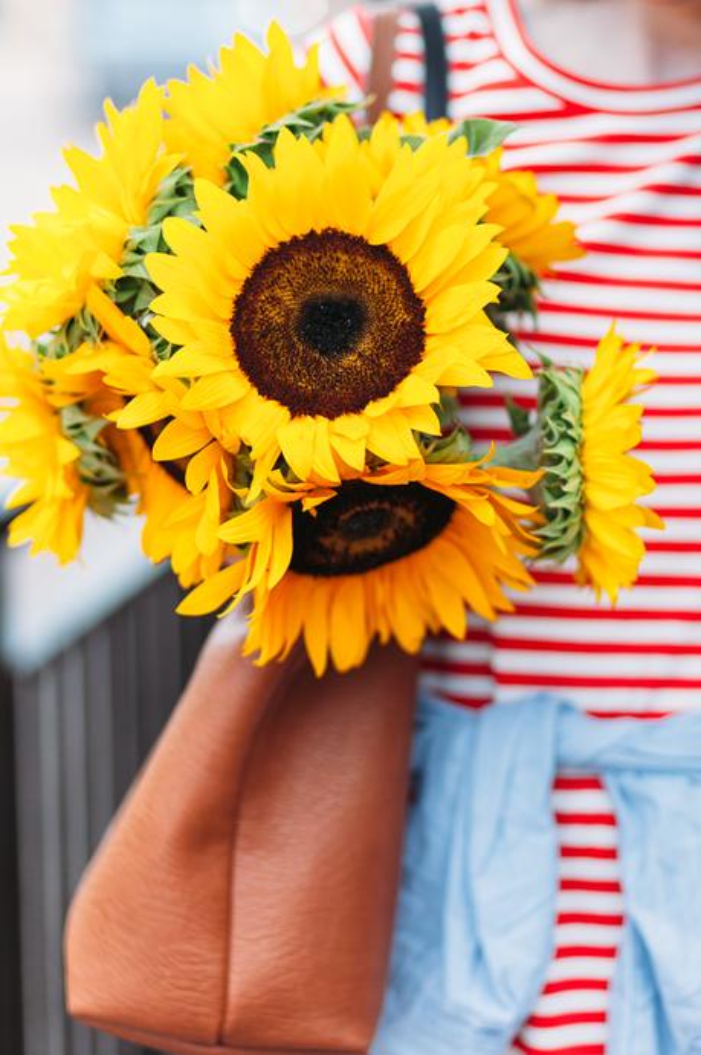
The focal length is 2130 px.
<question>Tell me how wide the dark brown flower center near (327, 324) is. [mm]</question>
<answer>73 millimetres</answer>
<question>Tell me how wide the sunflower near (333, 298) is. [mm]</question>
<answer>136 millimetres</answer>
